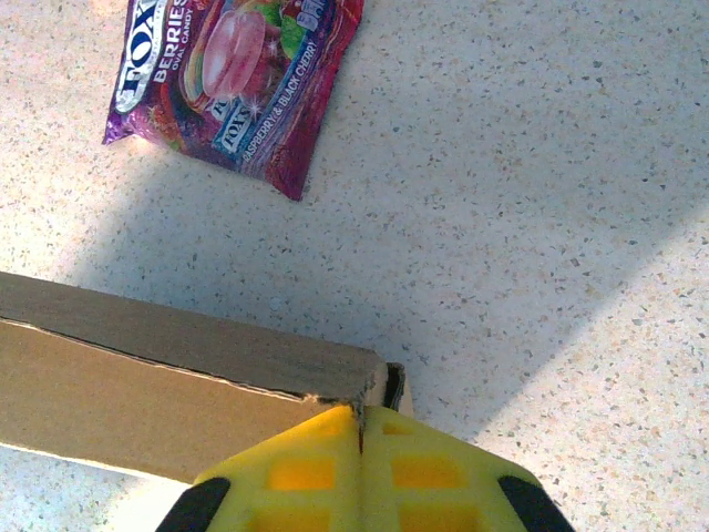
the purple snack packet @ (238, 83) depth (from camera) = 23.7 cm
est. distance pixel (461, 356) to the purple snack packet @ (238, 83) = 19.1 cm
pixel (79, 471) depth (from camera) = 28.5 cm
distance from pixel (290, 85) to pixel (215, 77) = 4.3 cm
